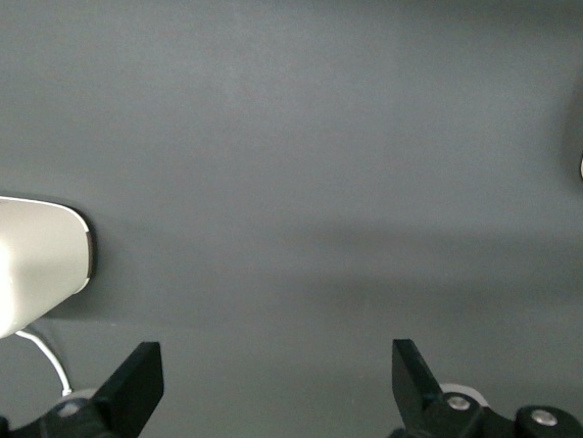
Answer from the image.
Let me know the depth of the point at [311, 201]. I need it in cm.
55.3 cm

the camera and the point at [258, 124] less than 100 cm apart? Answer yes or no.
yes

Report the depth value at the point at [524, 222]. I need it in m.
0.546 m

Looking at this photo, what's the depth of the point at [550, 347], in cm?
58.8 cm

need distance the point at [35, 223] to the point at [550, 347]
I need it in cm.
74.3 cm

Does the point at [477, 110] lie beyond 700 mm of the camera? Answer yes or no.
no

